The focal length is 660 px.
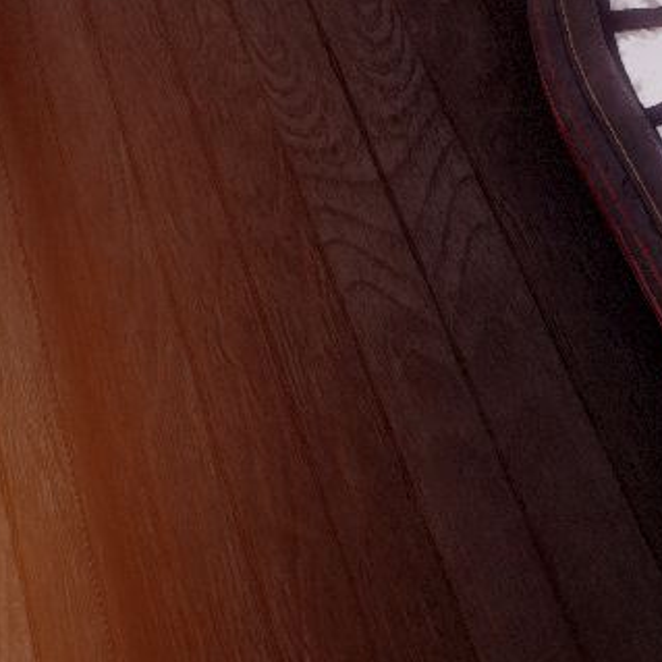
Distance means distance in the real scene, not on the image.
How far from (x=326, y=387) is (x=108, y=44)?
1185 mm

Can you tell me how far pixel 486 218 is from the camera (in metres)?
1.45

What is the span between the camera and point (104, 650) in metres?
1.49

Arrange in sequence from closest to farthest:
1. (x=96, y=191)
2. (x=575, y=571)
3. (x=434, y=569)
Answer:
(x=575, y=571)
(x=434, y=569)
(x=96, y=191)

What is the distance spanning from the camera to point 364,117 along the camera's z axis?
5.21 feet

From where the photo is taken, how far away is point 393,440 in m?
1.45

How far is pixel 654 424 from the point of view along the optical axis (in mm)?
1276

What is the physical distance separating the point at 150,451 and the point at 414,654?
0.75 meters

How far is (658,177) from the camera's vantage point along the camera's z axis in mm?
1270

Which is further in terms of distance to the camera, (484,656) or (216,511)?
(216,511)

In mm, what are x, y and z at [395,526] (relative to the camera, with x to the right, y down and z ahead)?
(142, 405, 1428)

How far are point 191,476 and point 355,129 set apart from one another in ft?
2.98

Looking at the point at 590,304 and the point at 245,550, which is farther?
the point at 245,550

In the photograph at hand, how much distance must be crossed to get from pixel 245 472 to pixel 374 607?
404 millimetres

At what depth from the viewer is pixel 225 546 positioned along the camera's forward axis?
1556 mm

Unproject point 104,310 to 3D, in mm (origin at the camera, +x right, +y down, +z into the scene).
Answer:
(-570, -61, 1761)

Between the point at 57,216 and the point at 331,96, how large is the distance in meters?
0.82

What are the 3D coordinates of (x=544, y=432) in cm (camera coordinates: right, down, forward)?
(44, 20, 135)

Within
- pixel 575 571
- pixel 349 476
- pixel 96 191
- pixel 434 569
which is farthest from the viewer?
pixel 96 191

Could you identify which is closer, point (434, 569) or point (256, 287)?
point (434, 569)

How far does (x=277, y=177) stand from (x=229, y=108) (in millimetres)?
249

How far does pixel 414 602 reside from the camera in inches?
54.9

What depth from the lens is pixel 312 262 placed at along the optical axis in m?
1.58
